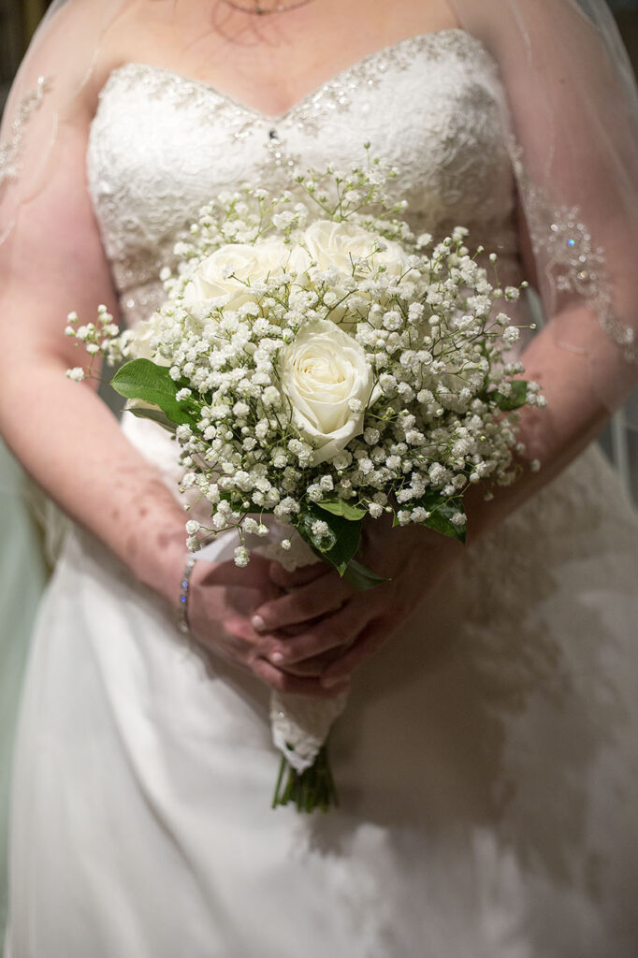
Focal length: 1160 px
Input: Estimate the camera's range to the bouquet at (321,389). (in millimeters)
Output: 637 mm
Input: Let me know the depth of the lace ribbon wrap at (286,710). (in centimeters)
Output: 80.1 cm
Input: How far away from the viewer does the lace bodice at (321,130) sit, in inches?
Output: 32.8 in
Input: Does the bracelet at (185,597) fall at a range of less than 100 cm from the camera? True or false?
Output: True
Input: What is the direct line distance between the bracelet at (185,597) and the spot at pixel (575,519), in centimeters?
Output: 32.4 cm
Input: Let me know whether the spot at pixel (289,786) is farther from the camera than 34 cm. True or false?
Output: True
